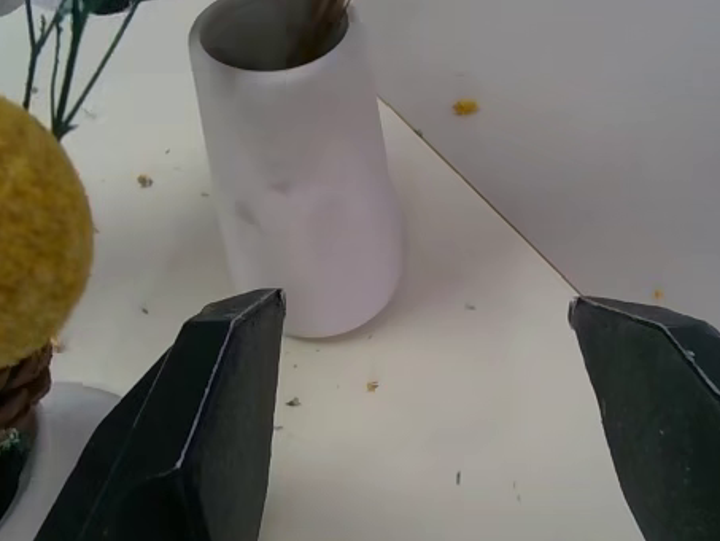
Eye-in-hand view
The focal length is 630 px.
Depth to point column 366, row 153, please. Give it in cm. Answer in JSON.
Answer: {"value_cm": 23.3}
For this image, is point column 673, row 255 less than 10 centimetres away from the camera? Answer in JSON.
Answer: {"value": false}
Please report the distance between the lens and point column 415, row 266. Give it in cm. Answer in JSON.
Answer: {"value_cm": 32.5}
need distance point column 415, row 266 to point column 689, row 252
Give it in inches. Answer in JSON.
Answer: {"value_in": 5.7}
